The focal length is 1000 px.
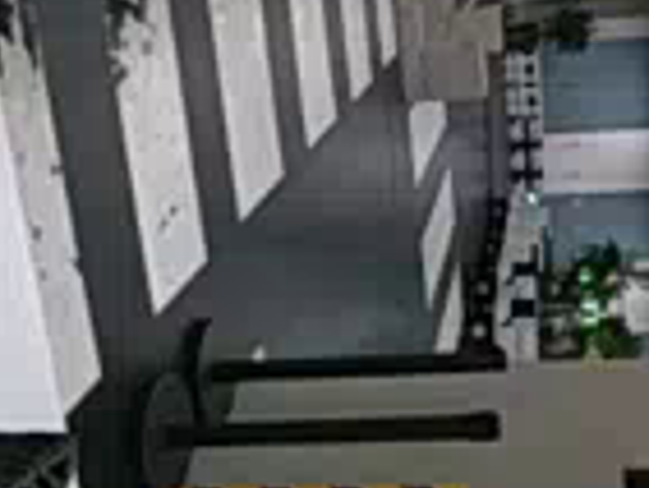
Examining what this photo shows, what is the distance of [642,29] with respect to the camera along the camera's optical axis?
13265mm

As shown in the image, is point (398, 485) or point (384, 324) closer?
point (398, 485)

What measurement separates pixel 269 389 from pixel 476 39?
452.6cm

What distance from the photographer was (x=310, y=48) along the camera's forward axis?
428.0 cm

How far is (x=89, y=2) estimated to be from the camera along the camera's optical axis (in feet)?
7.816

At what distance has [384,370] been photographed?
2.908 meters

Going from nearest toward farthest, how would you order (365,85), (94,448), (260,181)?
(94,448)
(260,181)
(365,85)

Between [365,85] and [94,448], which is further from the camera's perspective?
[365,85]

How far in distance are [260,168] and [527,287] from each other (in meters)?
6.625

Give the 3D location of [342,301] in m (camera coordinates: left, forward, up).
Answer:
(-0.104, 4.792, -0.264)

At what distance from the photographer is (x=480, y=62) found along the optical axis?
6806 mm

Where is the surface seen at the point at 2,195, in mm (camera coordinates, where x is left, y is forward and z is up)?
(198, 654, 32)

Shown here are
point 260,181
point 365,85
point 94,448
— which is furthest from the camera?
point 365,85

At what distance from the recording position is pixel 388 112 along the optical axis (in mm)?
6076

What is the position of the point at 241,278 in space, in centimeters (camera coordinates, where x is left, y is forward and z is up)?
(26.0, 339.8, -10.8)

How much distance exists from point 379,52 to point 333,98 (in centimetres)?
124.1

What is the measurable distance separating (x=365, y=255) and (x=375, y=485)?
2614mm

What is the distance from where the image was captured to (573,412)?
9.534 feet

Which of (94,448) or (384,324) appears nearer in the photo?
(94,448)

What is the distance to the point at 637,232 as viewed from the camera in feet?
45.503

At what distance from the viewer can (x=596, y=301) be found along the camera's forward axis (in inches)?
415.18

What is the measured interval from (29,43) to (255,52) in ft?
4.989

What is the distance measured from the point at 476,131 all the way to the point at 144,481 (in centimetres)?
925.9
